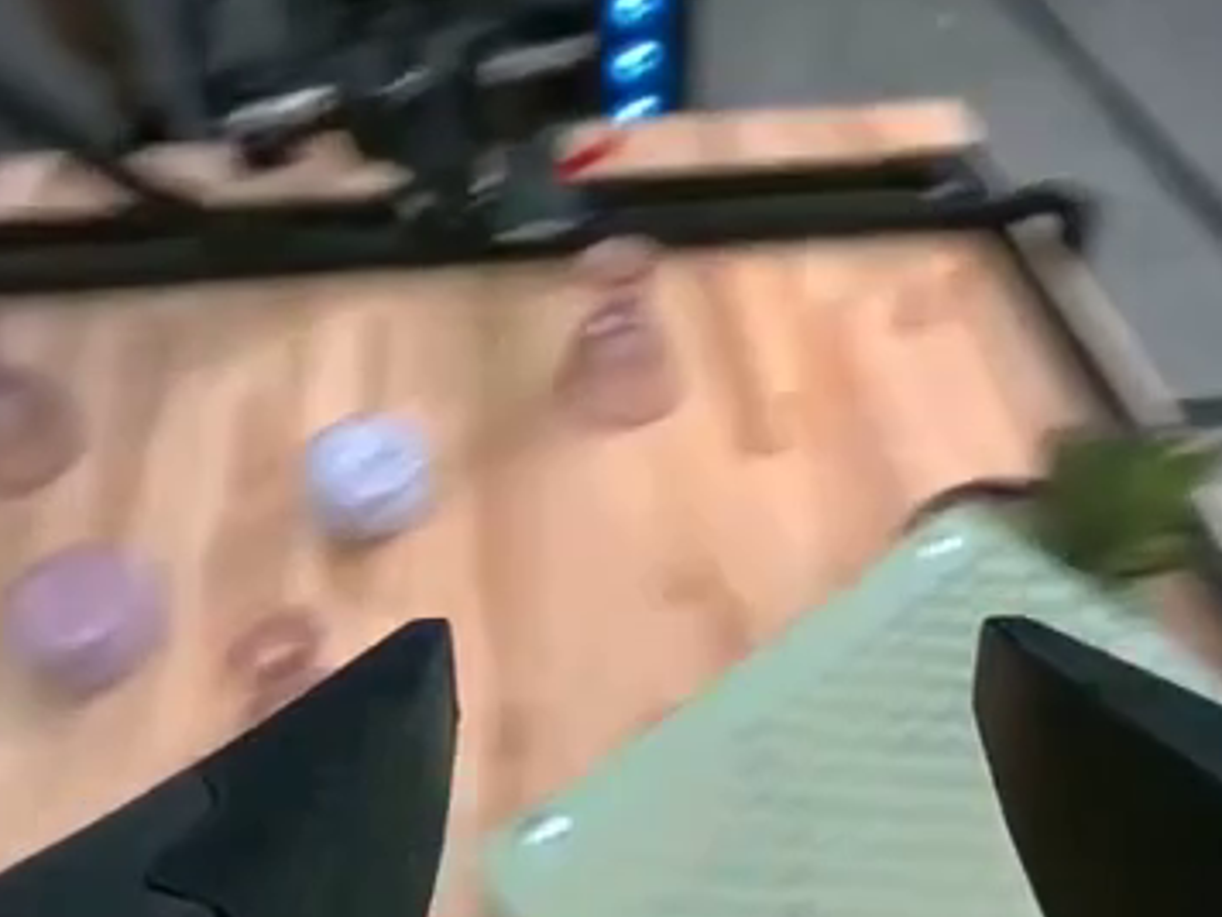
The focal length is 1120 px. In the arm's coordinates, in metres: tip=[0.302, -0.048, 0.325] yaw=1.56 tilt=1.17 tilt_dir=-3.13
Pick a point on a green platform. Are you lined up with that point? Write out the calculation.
Green platform: at (767, 908)
Where the gripper would land, going straight down: below the image
Error right in the image: about 0.015 m
Error up in the image: about 0.074 m
Image right, in the arm's axes = (cos(yaw), sin(yaw)) = (cos(1.56), sin(1.56)) = (0.011, 1.000)
Image up, in the arm's axes = (-sin(yaw), cos(yaw)) = (-1.000, 0.011)
Move = error right * image right + error up * image up = 0.015 * (0.011, 1.000) + 0.074 * (-1.000, 0.011) = (-0.074, 0.016) m
Target = tip + move = (0.302, -0.048) + (-0.074, 0.016) = (0.228, -0.032) m
Distance to move = sqrt((-0.074)^2 + 0.016^2) = 0.076 m
Lined up (within 0.02 m)? 0.076 >= 0.02, so no
